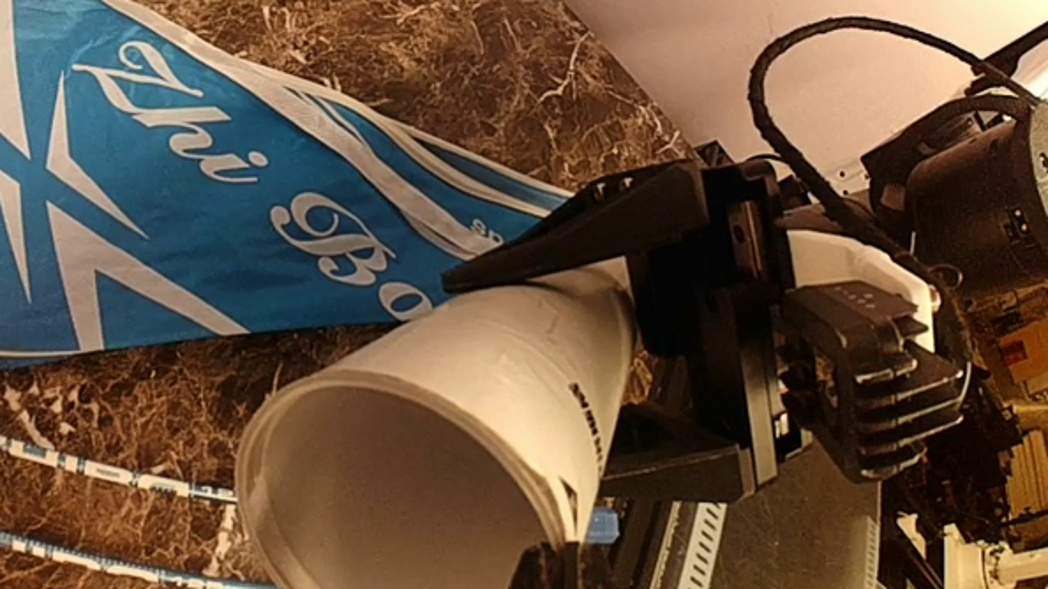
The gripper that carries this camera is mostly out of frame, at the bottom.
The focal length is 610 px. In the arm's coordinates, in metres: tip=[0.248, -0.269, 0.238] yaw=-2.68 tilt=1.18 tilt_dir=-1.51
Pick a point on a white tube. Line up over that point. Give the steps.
White tube: pixel (401, 475)
Spot straight below the gripper: (436, 578)
Offset right in the picture: about -0.008 m
Offset up in the picture: about 0.023 m
Picture right, in the arm's axes = (cos(yaw), sin(yaw)) = (cos(-2.68), sin(-2.68)) = (-0.895, -0.445)
Picture up, in the arm's axes = (-sin(yaw), cos(yaw)) = (0.445, -0.895)
Move = offset right * picture right + offset up * picture up = -0.008 * (-0.895, -0.445) + 0.023 * (0.445, -0.895) = (0.017, -0.017) m
Goal = tip + move = (0.248, -0.269) + (0.017, -0.017) = (0.265, -0.286) m
Distance to move = sqrt(0.017^2 + (-0.017)^2) = 0.024 m
Lined up before moving (within 0.02 m)? 0.024 >= 0.02, so no
